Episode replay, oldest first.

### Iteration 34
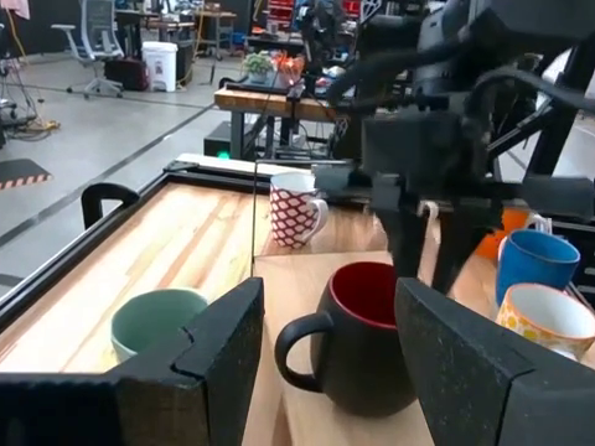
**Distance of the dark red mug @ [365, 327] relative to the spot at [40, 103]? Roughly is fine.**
about 556 cm


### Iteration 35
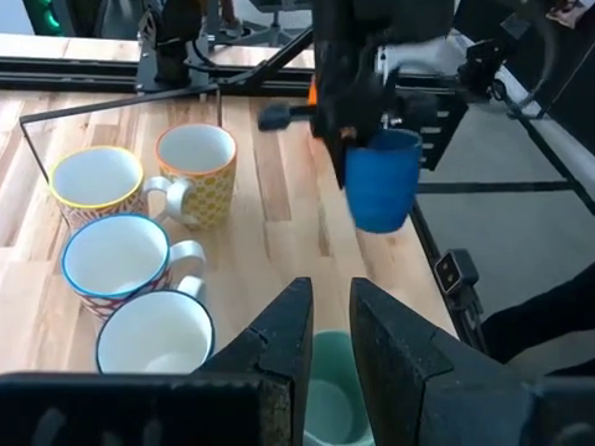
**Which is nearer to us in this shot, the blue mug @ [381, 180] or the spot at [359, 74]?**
the spot at [359, 74]

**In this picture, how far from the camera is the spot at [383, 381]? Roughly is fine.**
about 8 cm

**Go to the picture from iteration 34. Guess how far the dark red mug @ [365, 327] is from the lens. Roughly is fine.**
about 29 cm

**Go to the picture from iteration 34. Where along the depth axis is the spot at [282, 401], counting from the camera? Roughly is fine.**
about 40 cm

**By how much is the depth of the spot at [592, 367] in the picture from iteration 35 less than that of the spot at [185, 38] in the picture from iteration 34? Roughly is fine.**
499 cm

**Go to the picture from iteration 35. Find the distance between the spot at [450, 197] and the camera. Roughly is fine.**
about 198 cm

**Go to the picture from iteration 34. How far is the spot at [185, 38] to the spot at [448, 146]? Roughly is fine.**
about 662 cm

